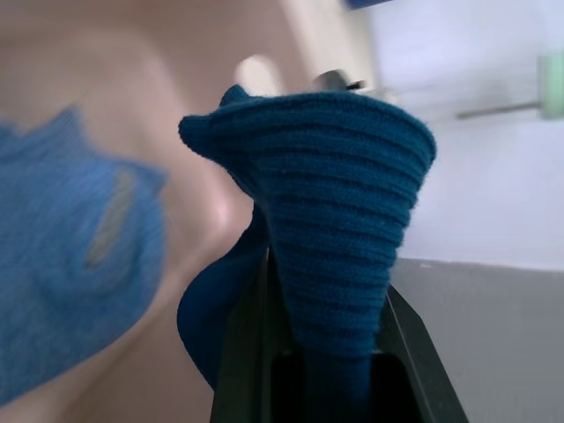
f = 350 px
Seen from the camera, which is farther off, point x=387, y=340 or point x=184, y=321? point x=184, y=321
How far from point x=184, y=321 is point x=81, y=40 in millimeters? ~154mm
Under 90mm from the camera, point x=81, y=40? no
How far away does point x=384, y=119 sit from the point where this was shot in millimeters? ~54mm
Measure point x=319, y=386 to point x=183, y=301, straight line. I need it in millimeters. ~54mm
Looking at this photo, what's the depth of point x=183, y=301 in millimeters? ~100mm
